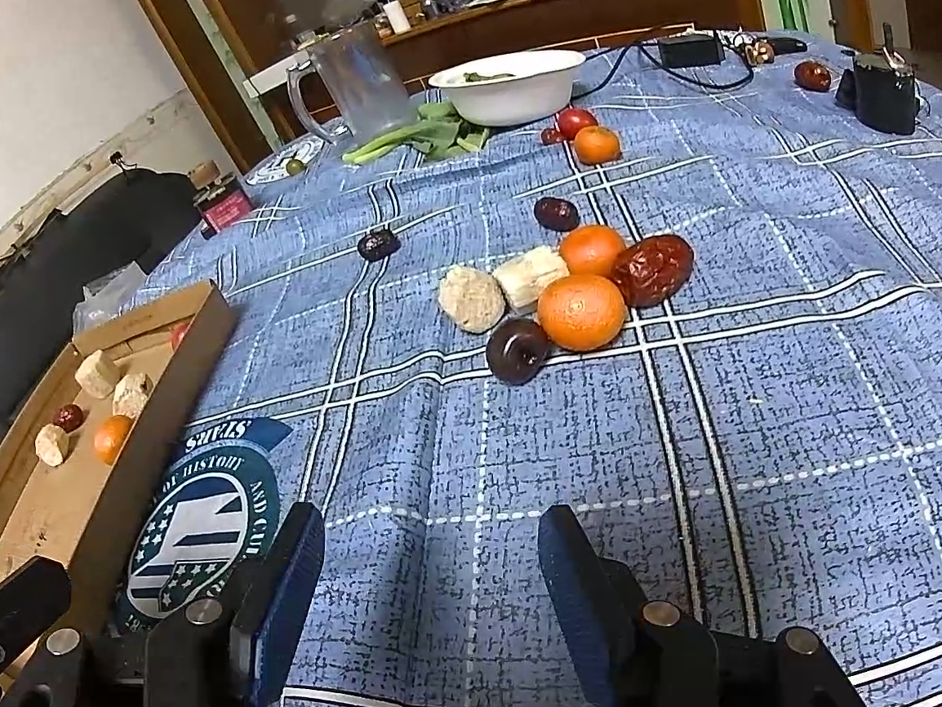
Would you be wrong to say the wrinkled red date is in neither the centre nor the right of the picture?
yes

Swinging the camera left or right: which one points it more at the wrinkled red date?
right

